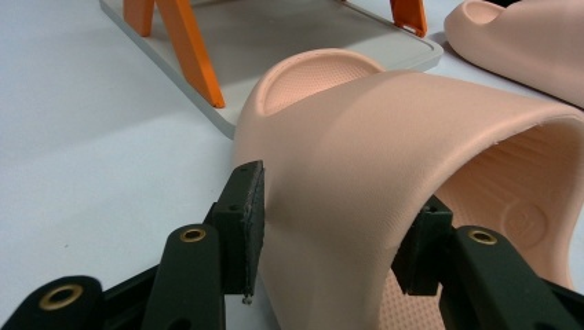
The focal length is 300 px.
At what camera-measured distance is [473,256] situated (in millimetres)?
60

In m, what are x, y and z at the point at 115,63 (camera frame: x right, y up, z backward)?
(-0.132, 0.076, -0.221)

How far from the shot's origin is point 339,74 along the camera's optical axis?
0.565 feet

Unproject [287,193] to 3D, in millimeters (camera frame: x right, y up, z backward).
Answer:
(-1, -8, -89)

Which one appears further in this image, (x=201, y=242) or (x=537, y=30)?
(x=537, y=30)

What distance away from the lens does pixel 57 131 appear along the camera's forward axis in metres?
0.167

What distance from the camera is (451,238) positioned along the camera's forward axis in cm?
6.8

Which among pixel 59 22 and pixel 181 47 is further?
pixel 59 22

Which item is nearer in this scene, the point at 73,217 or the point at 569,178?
the point at 569,178

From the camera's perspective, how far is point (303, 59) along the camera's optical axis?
0.544 feet

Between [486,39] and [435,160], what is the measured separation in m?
0.288

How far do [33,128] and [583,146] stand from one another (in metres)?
0.244

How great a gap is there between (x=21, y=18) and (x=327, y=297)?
337mm

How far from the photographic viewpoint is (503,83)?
0.914 ft

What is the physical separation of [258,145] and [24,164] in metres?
0.124

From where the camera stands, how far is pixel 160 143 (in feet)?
0.557

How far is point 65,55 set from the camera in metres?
0.221

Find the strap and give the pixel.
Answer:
(357, 138)
